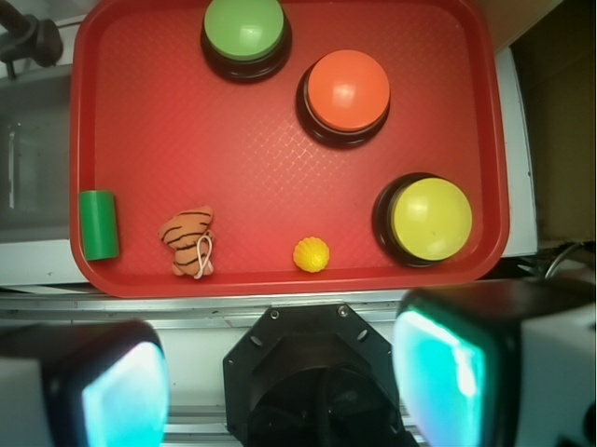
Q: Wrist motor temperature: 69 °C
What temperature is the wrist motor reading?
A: The wrist motor is reading 69 °C.
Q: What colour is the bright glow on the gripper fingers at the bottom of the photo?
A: Blue-green
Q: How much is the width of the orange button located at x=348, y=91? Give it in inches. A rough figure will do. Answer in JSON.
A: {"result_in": 3}
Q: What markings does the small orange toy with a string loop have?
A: It has dark stripes across its body.
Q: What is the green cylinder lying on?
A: A red tray
